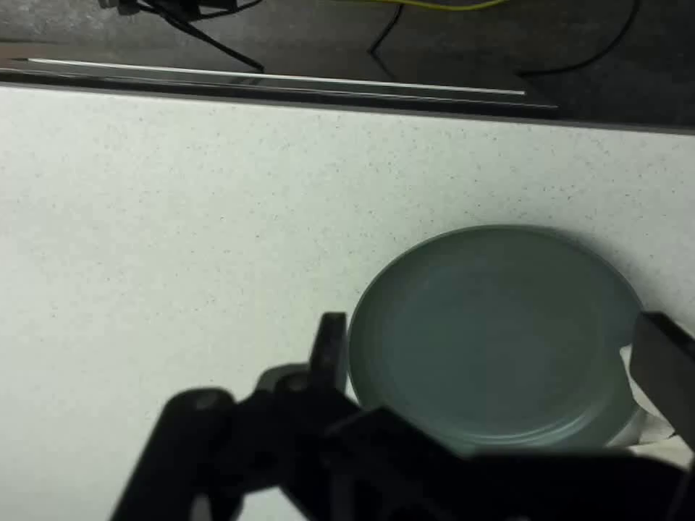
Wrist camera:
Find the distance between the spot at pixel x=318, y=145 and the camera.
Roughly 16.9 inches.
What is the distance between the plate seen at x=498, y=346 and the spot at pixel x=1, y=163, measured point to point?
Roughly 18.5 inches.
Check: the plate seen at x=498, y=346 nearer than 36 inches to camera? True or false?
True.
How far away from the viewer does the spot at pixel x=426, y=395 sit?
Roughly 19.6 inches.
